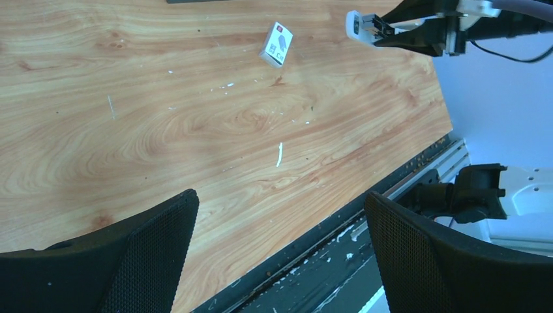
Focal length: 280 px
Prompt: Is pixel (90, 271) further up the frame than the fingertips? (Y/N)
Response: N

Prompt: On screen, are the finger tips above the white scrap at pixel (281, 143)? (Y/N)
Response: N

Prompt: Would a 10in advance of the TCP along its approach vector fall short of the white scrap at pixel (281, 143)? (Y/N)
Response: N

